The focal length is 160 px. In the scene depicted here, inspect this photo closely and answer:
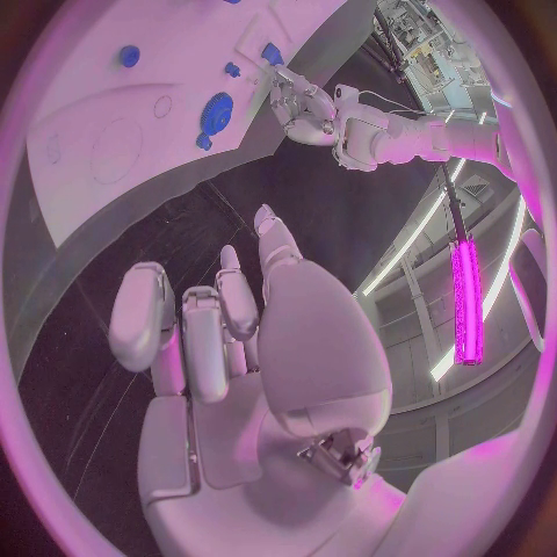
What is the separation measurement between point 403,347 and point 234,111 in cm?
288.0

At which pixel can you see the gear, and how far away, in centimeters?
(216,114), 17.5 centimeters

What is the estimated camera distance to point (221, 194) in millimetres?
875

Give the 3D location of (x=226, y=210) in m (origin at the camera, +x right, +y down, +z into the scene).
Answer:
(-0.280, -0.328, 0.903)

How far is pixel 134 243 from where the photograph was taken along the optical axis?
55.3cm

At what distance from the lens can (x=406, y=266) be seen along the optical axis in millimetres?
1949

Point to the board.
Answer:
[139,139]

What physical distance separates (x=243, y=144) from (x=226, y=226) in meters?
0.557

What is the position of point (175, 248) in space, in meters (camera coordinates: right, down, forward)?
(-0.475, -0.114, 0.682)

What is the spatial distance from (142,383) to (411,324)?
3111 mm

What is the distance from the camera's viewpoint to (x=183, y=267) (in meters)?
0.683

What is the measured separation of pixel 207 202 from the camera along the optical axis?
0.840 meters

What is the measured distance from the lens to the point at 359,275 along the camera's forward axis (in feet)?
3.371

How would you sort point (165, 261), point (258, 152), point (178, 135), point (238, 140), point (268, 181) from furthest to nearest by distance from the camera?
point (268, 181)
point (165, 261)
point (258, 152)
point (238, 140)
point (178, 135)

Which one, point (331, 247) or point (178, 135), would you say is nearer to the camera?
point (178, 135)

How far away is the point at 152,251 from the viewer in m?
0.609

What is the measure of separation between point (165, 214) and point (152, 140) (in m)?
0.691

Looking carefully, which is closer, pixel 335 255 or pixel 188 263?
pixel 188 263

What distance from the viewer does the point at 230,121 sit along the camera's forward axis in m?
0.236
